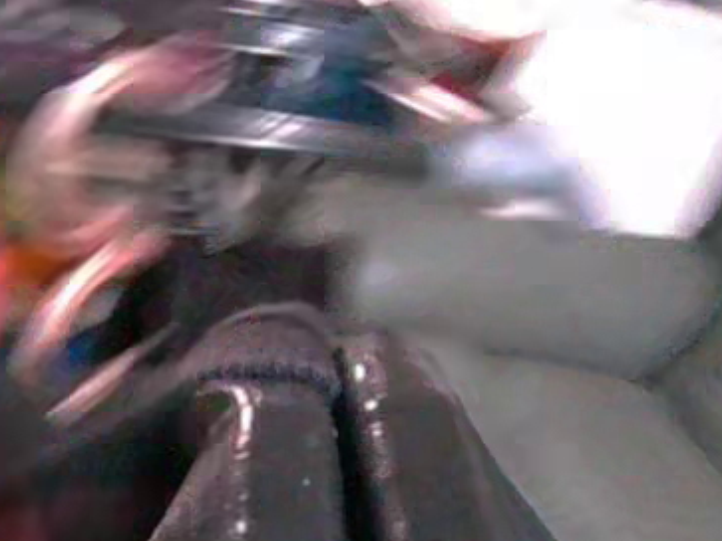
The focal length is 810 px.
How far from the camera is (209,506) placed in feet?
0.198

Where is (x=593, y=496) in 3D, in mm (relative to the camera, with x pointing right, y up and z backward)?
(227, -224, -815)

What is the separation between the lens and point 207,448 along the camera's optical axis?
0.067m

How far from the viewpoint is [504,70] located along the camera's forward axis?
3.090 ft

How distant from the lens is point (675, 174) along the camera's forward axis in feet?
3.403

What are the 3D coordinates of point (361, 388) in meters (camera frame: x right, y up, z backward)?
(0.000, -0.012, -0.078)

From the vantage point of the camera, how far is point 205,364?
0.078 metres

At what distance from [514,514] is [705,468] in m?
0.941

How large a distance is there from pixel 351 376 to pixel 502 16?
0.895m

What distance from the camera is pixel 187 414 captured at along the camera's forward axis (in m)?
0.074

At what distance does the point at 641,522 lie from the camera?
2.661 ft

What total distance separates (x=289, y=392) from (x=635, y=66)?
37.43 inches

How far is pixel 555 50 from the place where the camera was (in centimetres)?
90.3

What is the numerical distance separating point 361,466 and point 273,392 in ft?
0.034

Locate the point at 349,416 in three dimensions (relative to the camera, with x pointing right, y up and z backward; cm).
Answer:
(-0.1, -1.4, -7.5)

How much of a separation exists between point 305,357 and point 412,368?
11mm

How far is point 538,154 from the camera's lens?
95.7 cm
